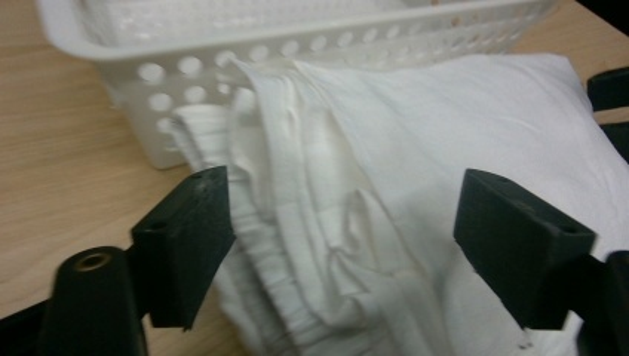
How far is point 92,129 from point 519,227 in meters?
0.214

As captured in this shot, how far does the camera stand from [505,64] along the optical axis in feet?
0.703

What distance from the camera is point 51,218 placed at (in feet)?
0.511

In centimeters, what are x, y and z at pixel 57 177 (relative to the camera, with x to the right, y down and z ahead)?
(-13.5, -0.1, 16.8)

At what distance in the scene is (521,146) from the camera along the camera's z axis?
0.178 m

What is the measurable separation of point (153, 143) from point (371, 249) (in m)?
0.116

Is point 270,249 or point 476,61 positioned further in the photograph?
point 476,61

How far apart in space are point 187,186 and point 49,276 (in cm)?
11.0

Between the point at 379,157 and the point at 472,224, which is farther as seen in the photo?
the point at 379,157

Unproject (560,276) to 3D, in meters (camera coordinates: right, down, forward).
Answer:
(0.052, 0.021, 0.068)

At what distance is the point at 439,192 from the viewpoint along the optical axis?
0.145m

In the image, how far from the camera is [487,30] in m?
0.216

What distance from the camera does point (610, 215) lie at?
166 mm

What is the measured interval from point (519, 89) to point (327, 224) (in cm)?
17.0

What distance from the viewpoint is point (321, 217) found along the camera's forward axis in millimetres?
117

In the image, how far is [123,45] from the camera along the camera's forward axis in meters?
0.230

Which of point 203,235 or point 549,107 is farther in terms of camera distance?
point 549,107

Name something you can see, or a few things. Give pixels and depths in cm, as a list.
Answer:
- basket (297, 36): 13.1 cm
